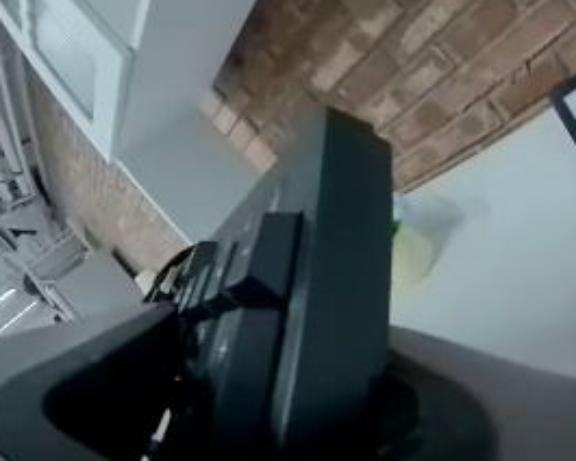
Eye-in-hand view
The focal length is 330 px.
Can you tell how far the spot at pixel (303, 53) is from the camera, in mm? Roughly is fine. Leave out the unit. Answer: 557
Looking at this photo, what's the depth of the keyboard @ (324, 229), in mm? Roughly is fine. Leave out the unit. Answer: 84
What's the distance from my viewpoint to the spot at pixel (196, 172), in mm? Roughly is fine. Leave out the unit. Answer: 665
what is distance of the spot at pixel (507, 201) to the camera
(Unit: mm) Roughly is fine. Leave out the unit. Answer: 453
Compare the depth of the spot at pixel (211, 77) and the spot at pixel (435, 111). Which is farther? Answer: spot at pixel (211, 77)
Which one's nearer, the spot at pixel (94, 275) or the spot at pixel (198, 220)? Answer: spot at pixel (198, 220)
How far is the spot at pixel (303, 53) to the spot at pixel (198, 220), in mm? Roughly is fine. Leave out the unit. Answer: 385
